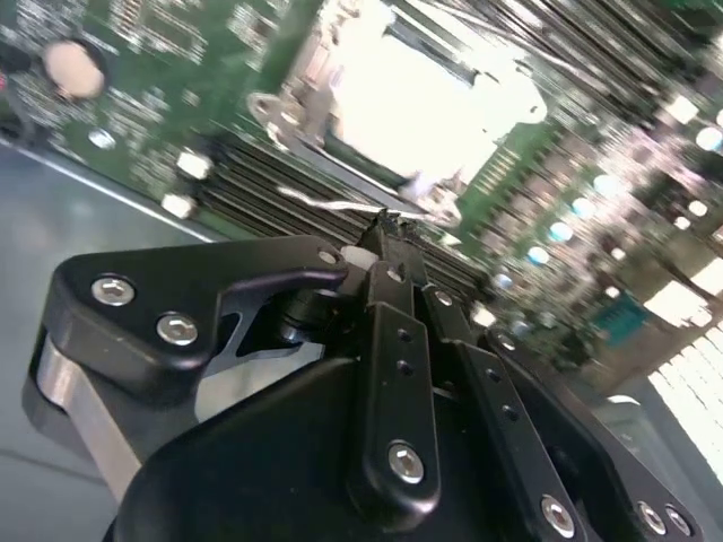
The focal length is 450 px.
What's the depth of pixel (689, 361) in this frame? In cm, please.
Answer: Roughly 19.6 cm
Which one is deeper in the image, pixel (302, 329) or pixel (471, 176)?
Answer: Pixel (471, 176)
how far is pixel (524, 462) from pixel (689, 361) in real life
In cm, please.
Answer: Roughly 17.3 cm
Of pixel (524, 462) and pixel (203, 207), is the latter farther from the camera? True or false?
Answer: True
Can you tell how far pixel (704, 137) is from the camera? In cm, please.
Answer: Roughly 17.6 cm
